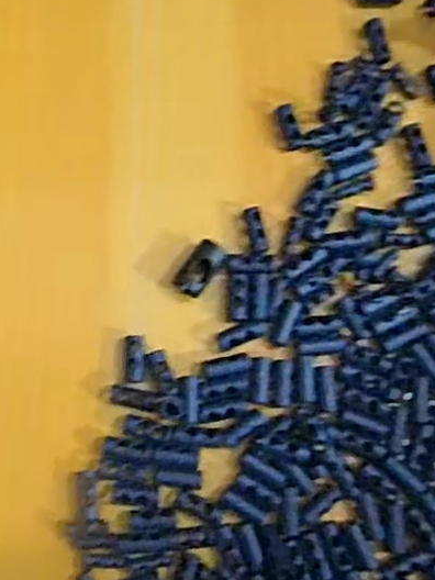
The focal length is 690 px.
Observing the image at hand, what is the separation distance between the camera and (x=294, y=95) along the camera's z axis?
307 mm

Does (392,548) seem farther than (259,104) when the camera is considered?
No

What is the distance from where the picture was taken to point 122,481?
25.4 cm

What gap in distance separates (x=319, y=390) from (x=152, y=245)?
0.087 meters

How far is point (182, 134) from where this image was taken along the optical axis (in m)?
0.298

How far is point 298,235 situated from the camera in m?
0.289

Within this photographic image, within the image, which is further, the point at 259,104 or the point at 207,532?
the point at 259,104

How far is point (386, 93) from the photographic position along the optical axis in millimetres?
308

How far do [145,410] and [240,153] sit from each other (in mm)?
114

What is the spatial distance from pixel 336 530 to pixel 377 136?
0.518 ft

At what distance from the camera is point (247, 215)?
0.936 feet

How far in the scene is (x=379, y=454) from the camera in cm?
27.3

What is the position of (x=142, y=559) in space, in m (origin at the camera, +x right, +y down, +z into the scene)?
(-0.028, 0.102, 0.253)

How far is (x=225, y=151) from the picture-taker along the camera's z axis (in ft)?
0.979

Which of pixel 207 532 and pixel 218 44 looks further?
pixel 218 44

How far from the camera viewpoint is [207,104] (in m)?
0.302

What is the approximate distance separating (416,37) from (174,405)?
0.187 m

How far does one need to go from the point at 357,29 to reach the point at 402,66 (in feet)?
0.083

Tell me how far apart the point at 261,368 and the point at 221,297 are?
0.108 ft

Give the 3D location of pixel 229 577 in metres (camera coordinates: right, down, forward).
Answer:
(0.004, 0.107, 0.254)

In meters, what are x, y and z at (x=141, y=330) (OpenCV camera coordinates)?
(-0.030, 0.016, 0.271)
